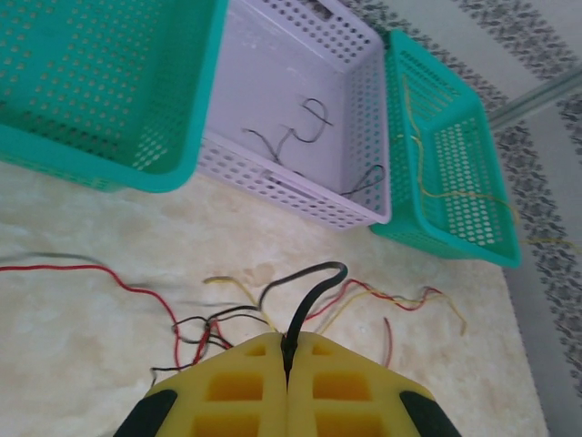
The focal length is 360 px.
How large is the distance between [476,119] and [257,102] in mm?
442

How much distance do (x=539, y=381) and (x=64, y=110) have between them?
3.019 ft

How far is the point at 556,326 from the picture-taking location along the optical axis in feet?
2.322

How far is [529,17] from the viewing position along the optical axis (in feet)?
2.000

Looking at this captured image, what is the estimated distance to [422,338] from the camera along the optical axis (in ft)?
1.686

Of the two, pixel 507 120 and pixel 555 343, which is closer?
pixel 555 343

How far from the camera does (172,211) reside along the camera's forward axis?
355 mm

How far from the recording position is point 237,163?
348 mm

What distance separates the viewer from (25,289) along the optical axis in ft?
0.873

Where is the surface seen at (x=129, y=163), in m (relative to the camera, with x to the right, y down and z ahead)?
(-0.147, -0.055, 0.337)

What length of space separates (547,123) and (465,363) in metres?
0.571

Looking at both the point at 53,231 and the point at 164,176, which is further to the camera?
the point at 53,231

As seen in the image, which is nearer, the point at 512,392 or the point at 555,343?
the point at 512,392

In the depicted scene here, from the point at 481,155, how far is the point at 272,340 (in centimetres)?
67.4

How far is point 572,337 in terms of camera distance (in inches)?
26.96

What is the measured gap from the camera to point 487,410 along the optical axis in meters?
0.550

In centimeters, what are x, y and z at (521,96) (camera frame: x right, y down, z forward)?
(53.3, -28.0, 79.6)
